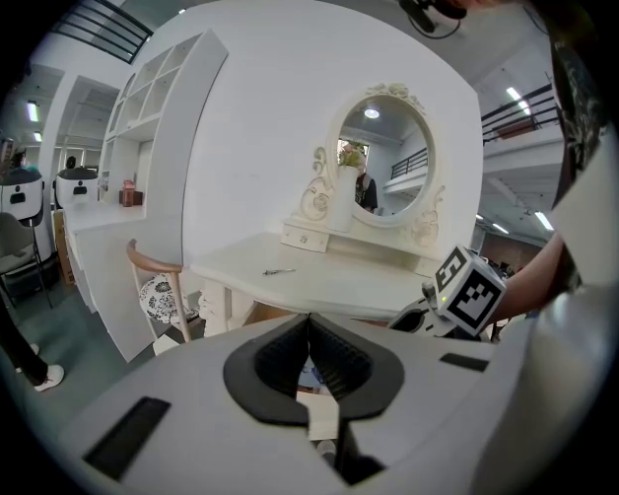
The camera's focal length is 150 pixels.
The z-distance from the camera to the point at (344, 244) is 63.8 cm.
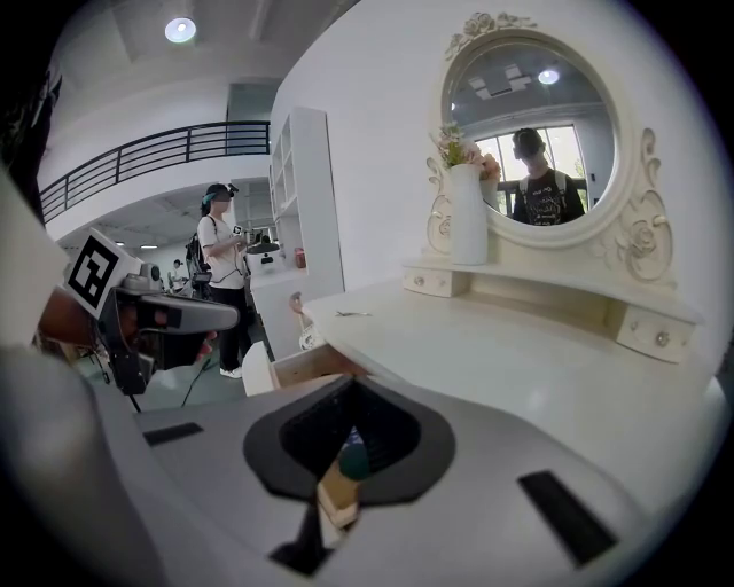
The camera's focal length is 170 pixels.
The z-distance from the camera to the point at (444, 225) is 48.2 cm.
